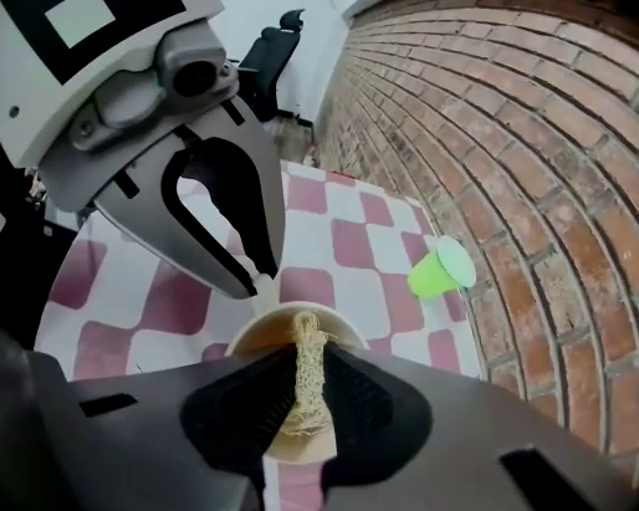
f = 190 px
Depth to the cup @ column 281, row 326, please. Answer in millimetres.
124 millimetres.
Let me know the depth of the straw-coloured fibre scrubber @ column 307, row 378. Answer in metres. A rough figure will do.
0.11 metres.
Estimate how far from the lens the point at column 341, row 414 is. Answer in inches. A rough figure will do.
3 inches.
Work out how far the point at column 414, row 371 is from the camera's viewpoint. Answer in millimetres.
69 millimetres.
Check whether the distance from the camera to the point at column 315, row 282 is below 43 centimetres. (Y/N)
Y.
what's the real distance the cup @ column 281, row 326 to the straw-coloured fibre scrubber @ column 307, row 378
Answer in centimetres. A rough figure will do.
4 centimetres.
